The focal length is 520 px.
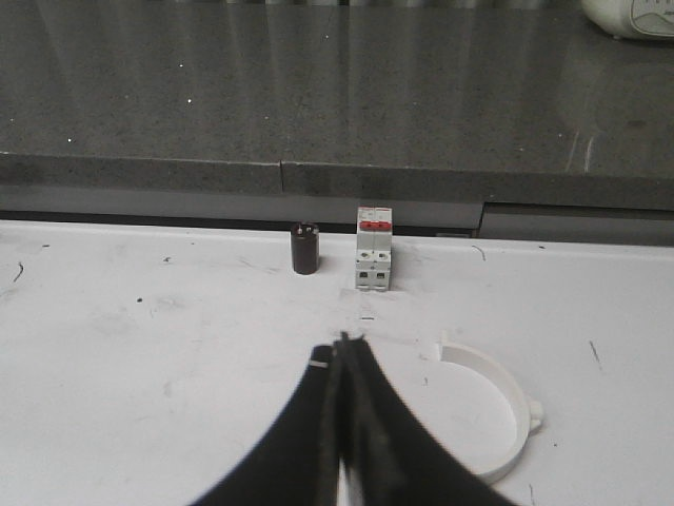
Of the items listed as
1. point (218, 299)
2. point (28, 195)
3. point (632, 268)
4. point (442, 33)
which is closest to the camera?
point (218, 299)

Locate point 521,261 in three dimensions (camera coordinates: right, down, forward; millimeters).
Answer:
(209, 23, 578)

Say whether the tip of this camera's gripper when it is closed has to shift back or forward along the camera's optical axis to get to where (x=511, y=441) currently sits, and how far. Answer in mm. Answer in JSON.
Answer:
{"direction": "forward", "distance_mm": 295}

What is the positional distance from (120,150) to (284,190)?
18.8cm

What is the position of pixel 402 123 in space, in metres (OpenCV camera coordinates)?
(0.084, -0.143, 0.633)

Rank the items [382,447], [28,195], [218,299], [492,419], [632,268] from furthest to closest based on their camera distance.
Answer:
1. [28,195]
2. [632,268]
3. [218,299]
4. [492,419]
5. [382,447]

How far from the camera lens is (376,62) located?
2.623ft

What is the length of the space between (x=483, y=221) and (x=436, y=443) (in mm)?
555

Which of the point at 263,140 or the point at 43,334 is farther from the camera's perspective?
the point at 263,140

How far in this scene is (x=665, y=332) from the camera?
19.59 inches

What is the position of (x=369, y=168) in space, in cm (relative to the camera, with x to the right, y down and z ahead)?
(3.8, -7.8, 55.4)

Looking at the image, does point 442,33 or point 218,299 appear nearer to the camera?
point 218,299

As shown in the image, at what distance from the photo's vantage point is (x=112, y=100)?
0.69 meters

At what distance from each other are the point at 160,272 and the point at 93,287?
68mm

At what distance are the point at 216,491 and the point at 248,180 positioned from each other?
52.6cm

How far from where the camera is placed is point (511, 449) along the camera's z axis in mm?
390

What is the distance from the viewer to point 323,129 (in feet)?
2.04

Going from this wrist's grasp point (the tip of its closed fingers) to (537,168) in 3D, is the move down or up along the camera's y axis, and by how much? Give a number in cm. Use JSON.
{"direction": "up", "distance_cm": 10.8}

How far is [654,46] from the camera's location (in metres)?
0.85

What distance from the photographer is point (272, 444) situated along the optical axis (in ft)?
0.25

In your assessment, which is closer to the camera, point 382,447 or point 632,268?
point 382,447

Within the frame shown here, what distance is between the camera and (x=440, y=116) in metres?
0.65

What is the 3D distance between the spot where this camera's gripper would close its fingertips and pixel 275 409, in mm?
339

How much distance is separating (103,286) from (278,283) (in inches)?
7.20

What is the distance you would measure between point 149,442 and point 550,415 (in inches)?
12.71

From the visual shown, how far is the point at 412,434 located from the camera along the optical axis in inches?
3.04

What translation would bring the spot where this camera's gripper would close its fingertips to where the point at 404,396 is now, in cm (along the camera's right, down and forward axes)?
(5.8, 10.1, 32.6)
